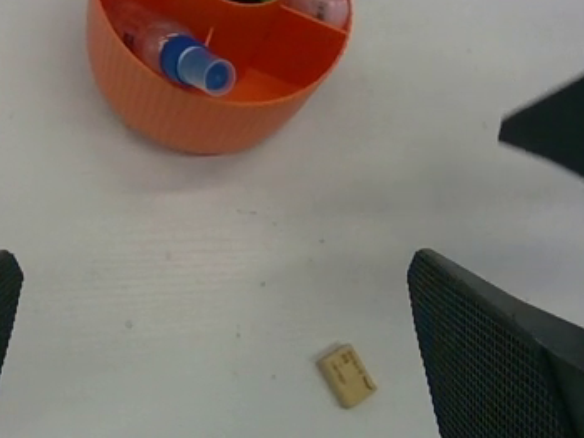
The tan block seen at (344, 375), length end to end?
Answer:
4 cm
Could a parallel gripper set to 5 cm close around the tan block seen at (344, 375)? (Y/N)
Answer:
Y
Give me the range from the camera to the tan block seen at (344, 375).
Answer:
39 cm
